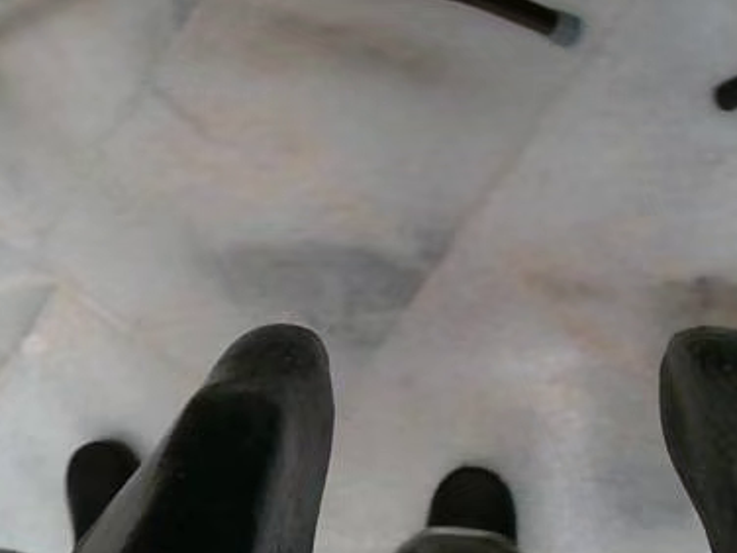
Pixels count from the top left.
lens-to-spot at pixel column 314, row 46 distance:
0.703 meters
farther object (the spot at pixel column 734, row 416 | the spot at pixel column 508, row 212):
The spot at pixel column 508, row 212
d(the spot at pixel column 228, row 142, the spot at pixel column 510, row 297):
0.279 meters
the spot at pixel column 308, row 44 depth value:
0.704 meters
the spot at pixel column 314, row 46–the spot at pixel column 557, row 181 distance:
0.243 meters
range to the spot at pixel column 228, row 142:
0.702 meters
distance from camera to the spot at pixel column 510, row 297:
0.644 meters
